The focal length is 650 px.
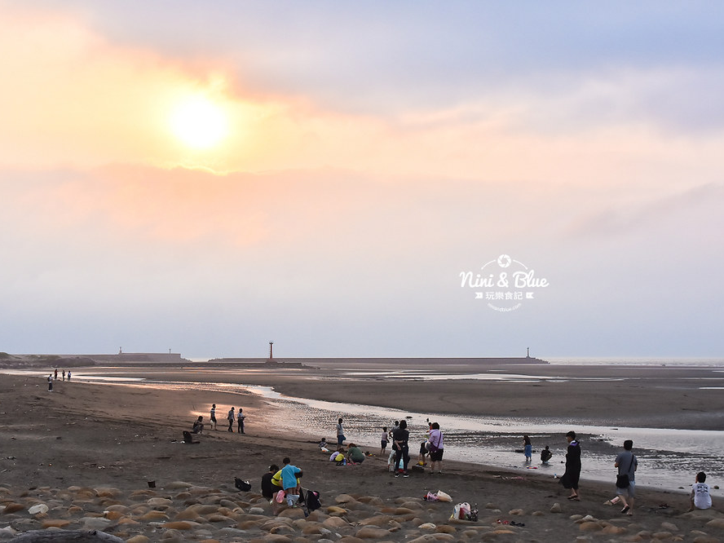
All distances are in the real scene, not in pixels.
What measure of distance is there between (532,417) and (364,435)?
46.9ft

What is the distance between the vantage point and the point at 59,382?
192 ft

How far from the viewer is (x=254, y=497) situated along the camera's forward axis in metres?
18.0

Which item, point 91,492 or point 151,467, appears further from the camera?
point 151,467

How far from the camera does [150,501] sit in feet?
53.6

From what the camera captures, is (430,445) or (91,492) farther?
(430,445)

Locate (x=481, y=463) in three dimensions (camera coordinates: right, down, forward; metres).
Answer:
(4.67, 7.52, 25.61)

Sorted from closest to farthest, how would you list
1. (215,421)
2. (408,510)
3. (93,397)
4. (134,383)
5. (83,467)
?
(408,510), (83,467), (215,421), (93,397), (134,383)

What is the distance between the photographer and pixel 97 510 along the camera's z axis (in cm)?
1565

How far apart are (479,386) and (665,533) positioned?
5839 cm

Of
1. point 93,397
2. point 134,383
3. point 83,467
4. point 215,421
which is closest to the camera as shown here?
point 83,467

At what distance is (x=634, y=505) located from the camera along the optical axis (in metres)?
18.4

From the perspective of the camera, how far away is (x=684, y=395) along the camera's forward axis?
5728 cm

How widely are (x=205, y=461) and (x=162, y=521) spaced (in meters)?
8.32

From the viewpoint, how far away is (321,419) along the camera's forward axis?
137 feet

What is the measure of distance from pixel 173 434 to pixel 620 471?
64.6ft

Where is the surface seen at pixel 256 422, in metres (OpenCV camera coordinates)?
(-6.38, 9.14, 39.34)

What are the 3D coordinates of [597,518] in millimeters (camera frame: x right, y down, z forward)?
(5940, 6258, 16559)

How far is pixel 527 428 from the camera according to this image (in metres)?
37.2

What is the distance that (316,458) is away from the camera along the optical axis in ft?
79.8

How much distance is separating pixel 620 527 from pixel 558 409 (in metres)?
33.2

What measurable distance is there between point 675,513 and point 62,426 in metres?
25.0

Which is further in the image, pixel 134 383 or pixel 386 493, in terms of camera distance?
pixel 134 383
